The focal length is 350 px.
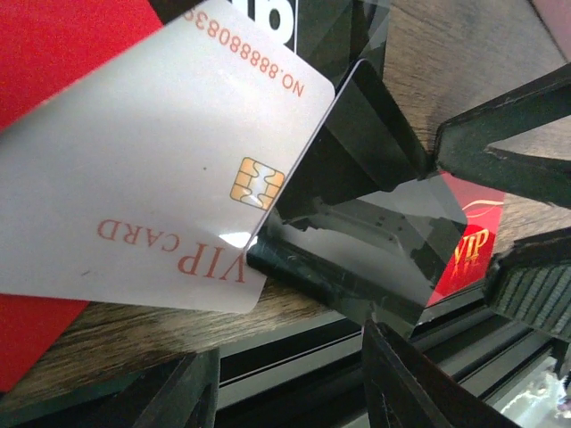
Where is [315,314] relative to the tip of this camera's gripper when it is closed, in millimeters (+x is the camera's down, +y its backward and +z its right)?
(-8, 0, 7)

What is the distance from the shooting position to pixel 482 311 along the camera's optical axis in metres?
0.190

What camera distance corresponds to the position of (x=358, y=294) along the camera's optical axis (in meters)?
0.101

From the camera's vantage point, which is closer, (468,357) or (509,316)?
(509,316)

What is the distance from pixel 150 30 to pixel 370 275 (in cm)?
8.2

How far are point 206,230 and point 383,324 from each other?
53mm

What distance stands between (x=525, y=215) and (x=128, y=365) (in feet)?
0.606

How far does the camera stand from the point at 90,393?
0.069 meters

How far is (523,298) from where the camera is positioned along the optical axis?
6.4 cm

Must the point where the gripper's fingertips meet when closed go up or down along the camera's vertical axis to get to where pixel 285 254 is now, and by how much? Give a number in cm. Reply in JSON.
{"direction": "up", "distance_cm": 2.6}

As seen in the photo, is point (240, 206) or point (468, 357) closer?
point (240, 206)

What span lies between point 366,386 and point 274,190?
59 millimetres

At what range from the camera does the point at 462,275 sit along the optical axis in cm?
14.2

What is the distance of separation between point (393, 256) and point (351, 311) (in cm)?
2.2

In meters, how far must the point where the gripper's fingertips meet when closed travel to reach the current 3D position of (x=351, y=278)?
0.024

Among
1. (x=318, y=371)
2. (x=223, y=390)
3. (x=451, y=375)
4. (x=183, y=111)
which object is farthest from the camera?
(x=451, y=375)

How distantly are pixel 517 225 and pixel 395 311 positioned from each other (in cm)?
9.6

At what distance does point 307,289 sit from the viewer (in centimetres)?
8.8

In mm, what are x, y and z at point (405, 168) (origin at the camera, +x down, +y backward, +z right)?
(-14, -100, 33)

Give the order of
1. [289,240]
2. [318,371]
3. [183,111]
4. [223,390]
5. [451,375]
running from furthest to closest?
[451,375] → [318,371] → [223,390] → [289,240] → [183,111]

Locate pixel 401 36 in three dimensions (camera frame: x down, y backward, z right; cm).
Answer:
(-4.5, -8.7, 2.8)

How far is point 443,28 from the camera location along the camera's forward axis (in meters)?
0.096

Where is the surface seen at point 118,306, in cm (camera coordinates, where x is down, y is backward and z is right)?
(1.6, -6.1, -3.0)

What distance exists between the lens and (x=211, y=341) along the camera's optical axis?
0.076 m

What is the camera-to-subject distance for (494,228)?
0.493 feet

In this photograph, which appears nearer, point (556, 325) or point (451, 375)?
point (556, 325)

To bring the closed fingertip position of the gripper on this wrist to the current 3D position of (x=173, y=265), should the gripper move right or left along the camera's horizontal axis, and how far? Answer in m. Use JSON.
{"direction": "left", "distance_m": 0.022}
